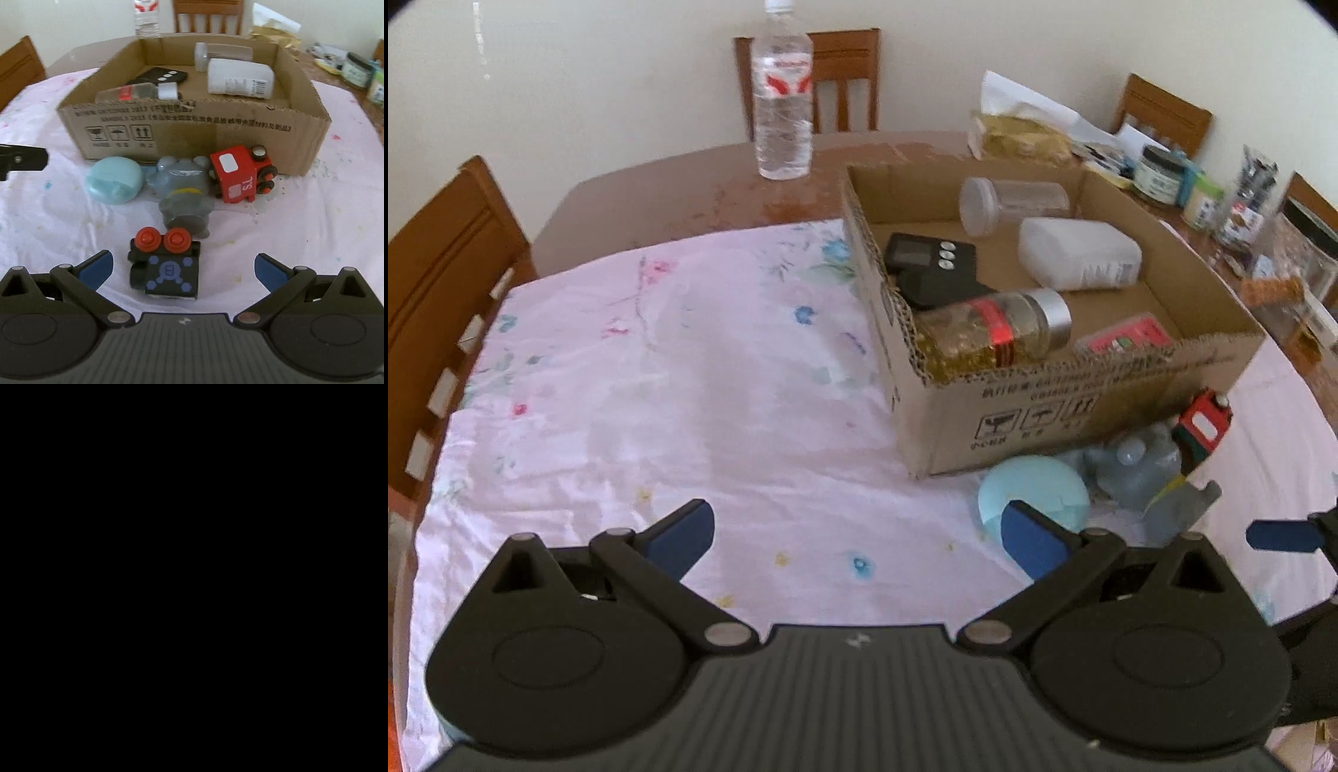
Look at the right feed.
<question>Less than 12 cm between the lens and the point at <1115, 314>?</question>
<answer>No.</answer>
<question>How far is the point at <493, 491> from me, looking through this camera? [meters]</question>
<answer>~0.203 m.</answer>
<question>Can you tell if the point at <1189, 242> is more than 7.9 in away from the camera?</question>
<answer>Yes.</answer>
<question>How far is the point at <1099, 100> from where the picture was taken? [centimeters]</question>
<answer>~113.4 cm.</answer>
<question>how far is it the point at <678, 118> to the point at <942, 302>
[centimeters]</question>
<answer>~115.2 cm.</answer>
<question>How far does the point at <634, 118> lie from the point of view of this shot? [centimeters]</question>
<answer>~92.9 cm.</answer>
